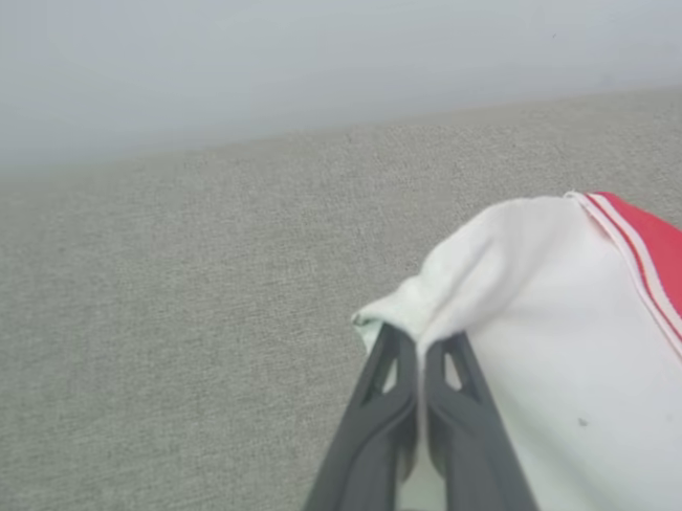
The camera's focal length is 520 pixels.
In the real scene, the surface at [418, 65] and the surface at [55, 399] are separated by 41.2 centimeters, point to point.
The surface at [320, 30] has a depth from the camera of 46.8 centimeters.
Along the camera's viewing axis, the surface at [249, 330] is 24.6 centimeters out.
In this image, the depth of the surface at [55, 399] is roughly 23.5 centimeters.
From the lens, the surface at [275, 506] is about 19.2 centimeters away.
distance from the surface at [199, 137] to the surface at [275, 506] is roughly 40.8 centimeters
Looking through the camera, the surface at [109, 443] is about 21.8 centimeters away.
